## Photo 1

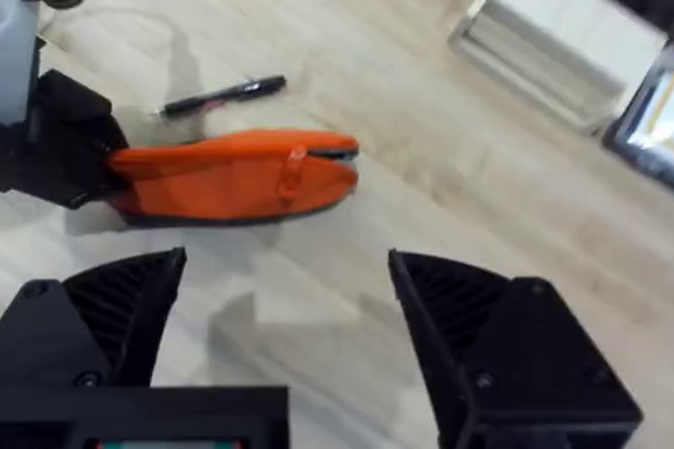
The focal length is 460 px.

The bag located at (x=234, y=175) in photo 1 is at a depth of 14.8 inches.
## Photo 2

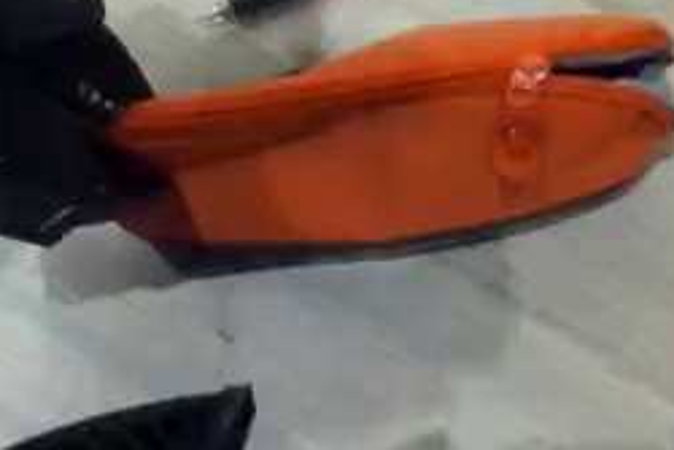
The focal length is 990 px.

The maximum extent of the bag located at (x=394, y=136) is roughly 7.6 inches.
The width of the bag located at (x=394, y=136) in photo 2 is 3.2 inches.
